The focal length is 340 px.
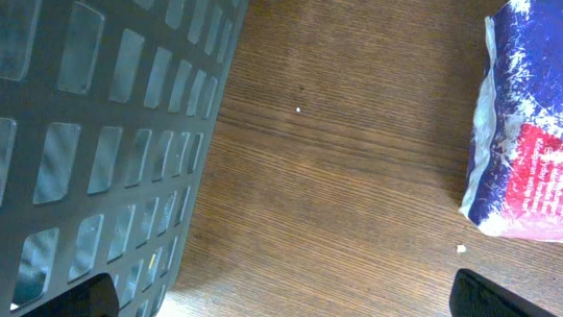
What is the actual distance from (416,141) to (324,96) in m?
0.074

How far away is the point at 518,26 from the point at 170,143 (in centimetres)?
19.9

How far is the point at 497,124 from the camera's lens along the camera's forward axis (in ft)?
0.622

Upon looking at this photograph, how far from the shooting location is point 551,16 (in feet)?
0.573

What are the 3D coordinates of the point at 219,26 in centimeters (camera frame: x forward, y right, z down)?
(21.3, -3.8, -8.1)

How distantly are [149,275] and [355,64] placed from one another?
20.1 centimetres

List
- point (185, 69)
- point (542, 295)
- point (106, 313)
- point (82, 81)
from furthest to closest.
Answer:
point (542, 295)
point (185, 69)
point (82, 81)
point (106, 313)

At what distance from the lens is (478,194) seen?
19.6 centimetres

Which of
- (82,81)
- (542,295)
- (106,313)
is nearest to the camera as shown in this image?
(106,313)

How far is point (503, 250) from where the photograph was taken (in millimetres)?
227

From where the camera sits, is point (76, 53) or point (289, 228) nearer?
point (76, 53)

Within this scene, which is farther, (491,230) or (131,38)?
(491,230)

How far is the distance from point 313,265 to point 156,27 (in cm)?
19.5

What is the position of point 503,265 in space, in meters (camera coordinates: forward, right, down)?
(0.227, 0.153, 0.074)

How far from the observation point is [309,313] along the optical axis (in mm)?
259

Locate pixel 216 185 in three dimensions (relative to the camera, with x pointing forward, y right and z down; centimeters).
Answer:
(27.8, -5.3, 2.2)

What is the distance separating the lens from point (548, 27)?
17.4 cm

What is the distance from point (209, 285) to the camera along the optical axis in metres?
0.279

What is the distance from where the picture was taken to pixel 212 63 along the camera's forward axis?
0.218 meters

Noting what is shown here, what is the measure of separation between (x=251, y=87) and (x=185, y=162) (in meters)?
0.087

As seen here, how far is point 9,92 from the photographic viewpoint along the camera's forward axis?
0.293 ft

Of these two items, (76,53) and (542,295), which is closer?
(76,53)

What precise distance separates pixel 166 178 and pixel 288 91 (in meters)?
0.118
